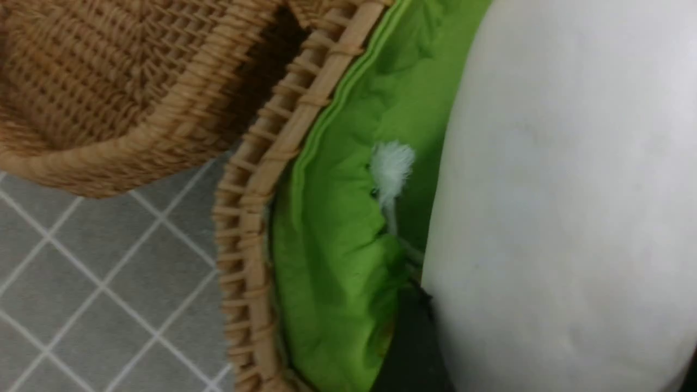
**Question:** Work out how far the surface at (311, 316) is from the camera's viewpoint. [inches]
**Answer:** about 5.6 inches

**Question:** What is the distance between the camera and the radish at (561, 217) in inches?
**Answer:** about 3.5 inches

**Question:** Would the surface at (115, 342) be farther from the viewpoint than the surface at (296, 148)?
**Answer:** yes

